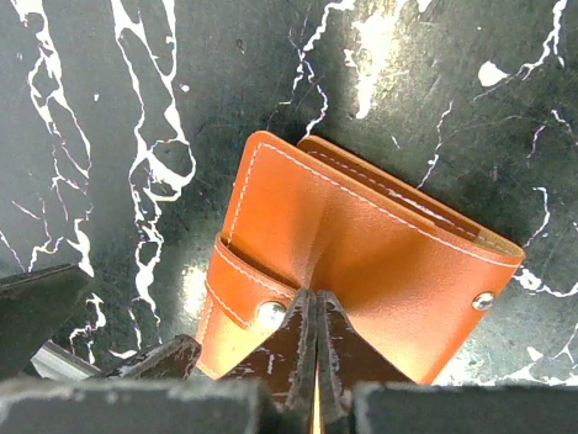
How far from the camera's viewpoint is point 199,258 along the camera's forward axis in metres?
0.186

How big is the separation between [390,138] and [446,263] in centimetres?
3.8

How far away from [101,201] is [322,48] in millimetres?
113

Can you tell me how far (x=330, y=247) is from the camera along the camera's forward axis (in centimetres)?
13.8

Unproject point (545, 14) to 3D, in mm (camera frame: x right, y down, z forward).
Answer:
(57, -45, 106)

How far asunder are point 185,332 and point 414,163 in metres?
0.127

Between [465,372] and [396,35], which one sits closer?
[396,35]

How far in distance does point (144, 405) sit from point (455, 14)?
0.113 metres

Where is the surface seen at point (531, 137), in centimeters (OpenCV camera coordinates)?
(6.0, -2.0, 11.7)

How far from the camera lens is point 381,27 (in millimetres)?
123

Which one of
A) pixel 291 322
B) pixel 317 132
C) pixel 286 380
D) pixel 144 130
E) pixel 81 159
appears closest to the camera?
pixel 286 380

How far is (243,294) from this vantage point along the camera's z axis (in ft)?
0.508

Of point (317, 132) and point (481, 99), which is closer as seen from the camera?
point (481, 99)

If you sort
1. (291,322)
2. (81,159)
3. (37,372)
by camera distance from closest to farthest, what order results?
(291,322) → (81,159) → (37,372)

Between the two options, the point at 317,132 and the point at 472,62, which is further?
the point at 317,132

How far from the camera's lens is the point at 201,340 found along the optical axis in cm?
18.4

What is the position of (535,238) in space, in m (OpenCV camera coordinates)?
(0.067, 0.006, 0.125)

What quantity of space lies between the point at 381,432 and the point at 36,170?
21.1cm

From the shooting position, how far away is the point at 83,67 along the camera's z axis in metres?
0.174

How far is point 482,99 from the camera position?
11.9cm

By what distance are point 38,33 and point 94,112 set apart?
3.2 cm

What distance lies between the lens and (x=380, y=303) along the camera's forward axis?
13.7 centimetres

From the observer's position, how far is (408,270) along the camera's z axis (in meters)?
0.129
